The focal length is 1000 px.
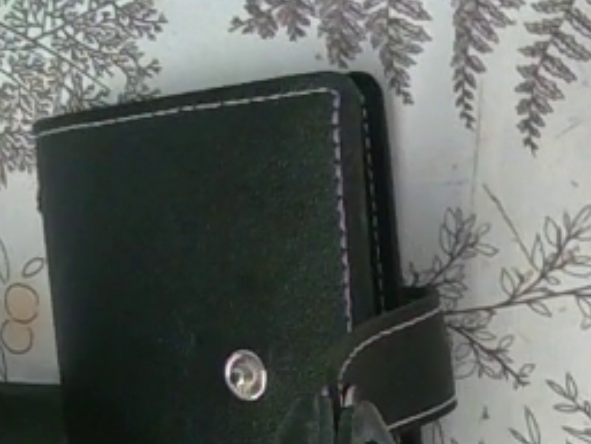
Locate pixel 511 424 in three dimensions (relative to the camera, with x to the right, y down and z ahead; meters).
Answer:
(0.041, 0.038, 0.185)

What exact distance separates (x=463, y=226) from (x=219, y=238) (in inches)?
1.80

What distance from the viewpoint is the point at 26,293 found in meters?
0.228

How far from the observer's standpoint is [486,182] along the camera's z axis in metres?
0.185

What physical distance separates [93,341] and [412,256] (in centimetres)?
6.7

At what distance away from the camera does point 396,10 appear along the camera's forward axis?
19.1 centimetres

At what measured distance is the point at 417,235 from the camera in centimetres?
19.1

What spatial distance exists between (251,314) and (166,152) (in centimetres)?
3.5

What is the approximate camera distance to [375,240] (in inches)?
6.96

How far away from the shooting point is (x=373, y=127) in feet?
0.612

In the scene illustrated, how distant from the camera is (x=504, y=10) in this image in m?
0.183

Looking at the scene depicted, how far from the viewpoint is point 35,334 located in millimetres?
228

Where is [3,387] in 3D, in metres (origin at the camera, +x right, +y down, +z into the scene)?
(-0.062, 0.035, 0.212)

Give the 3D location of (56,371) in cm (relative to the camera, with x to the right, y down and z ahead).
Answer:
(-5.4, 3.4, 22.6)

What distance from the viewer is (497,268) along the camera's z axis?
185mm
